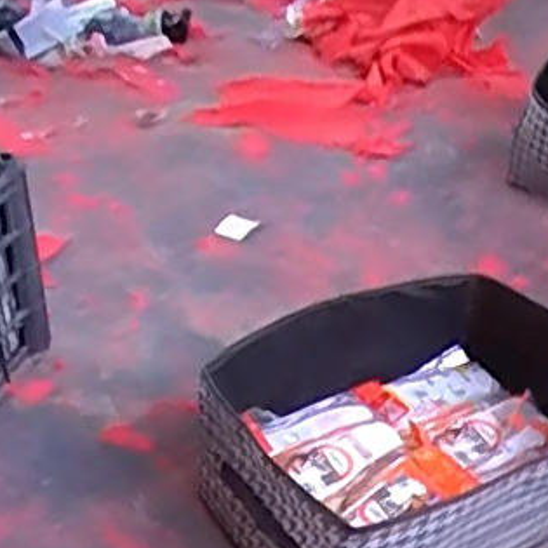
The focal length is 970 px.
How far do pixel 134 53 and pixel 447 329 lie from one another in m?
1.214

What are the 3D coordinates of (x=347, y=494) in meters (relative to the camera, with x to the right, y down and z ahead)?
(0.079, 0.241, 1.040)

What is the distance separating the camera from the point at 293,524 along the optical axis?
92.8cm

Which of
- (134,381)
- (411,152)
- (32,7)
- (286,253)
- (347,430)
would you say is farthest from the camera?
(32,7)

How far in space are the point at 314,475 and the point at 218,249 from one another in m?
0.633

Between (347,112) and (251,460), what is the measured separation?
117.8cm

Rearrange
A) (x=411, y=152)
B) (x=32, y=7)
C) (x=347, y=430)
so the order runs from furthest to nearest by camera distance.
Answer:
(x=32, y=7), (x=411, y=152), (x=347, y=430)

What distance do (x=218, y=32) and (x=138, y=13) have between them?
19.2cm

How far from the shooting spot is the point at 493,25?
2704 mm

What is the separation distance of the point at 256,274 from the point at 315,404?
14.35 inches

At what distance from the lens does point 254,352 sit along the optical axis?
1106mm

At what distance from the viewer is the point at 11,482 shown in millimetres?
1171

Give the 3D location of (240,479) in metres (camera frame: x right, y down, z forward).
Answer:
(-0.035, 0.215, 1.006)

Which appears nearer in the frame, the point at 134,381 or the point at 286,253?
the point at 134,381

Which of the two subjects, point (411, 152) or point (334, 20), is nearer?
point (411, 152)

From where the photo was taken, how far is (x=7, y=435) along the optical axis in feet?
4.026

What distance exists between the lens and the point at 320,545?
889 mm

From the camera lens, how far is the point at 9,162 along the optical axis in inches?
46.32

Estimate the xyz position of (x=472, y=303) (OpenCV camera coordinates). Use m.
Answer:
(0.252, 0.037, 1.227)

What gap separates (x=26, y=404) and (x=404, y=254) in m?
0.664

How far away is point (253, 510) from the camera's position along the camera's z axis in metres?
0.998

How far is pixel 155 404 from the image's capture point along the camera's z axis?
4.211 ft

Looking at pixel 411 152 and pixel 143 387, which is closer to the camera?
pixel 143 387
